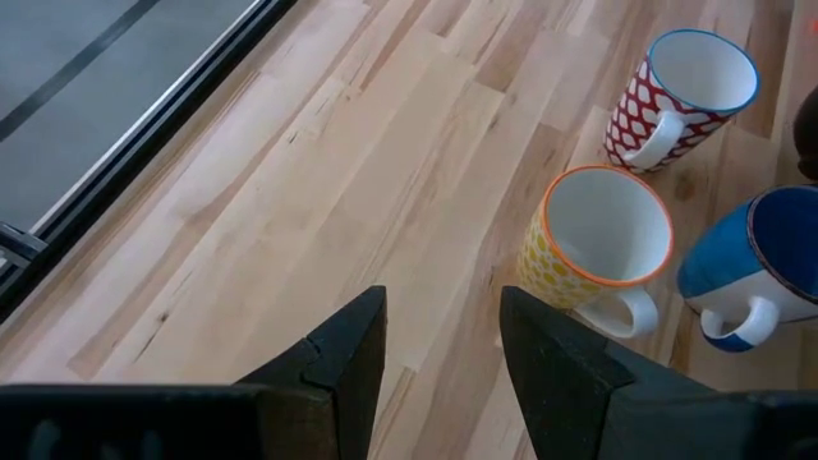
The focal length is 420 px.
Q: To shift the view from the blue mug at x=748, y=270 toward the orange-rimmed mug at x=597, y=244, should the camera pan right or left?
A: Left
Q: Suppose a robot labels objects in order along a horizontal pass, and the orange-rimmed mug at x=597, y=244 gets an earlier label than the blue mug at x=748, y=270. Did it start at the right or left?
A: Left
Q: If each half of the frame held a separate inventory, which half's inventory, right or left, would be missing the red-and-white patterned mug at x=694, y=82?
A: Left
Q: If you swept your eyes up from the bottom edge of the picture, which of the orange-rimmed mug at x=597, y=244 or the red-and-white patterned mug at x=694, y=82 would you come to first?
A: The orange-rimmed mug
